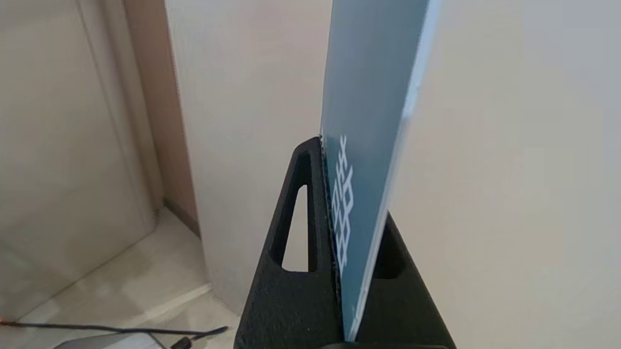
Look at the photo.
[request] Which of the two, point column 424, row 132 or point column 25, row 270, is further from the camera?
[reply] point column 25, row 270
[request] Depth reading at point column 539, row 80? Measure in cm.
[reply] 30.6 cm
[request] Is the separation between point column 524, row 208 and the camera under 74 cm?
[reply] yes
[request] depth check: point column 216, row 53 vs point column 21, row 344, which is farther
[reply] point column 21, row 344
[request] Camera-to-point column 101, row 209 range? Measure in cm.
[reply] 97.2 cm
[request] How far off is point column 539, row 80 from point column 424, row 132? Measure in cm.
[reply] 10.8 cm
